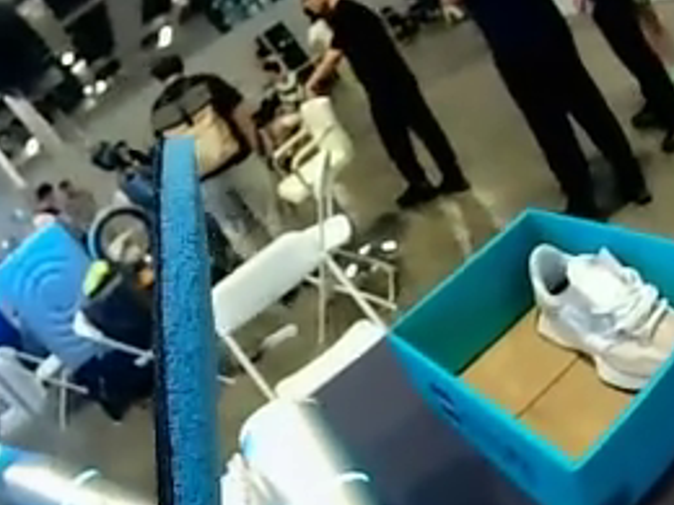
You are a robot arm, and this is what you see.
What's the spatial distance between pixel (257,431) and pixel (553,195)? Report lengths in m. Answer in a sentence. Answer: I get 2.54 metres.
What's the spatial distance between pixel (390,291) and pixel (117,42)? Report lengths in m. Answer in a sentence. Answer: I get 5.10 metres.
What's the spatial distance between pixel (89,286) and pixel (112,252)? Report lengths in m. Answer in a sentence. Answer: I get 0.49 metres.
Which is closer to the camera if you compare pixel (257,431) and pixel (89,286)? Answer in a sentence. Answer: Pixel (257,431) is closer to the camera.
Need to know the nearer one: pixel (112,252) or pixel (553,195). Answer in a sentence. Answer: The nearer one is pixel (553,195).
What's the z-distance of pixel (143,418) from the camera? Report lengths in m. Tell me briefly. Answer: Roughly 3.05 metres from the viewpoint.
Pixel (117,42) or pixel (390,291), which one's closer? Answer in a sentence. Answer: Pixel (390,291) is the nearer one.
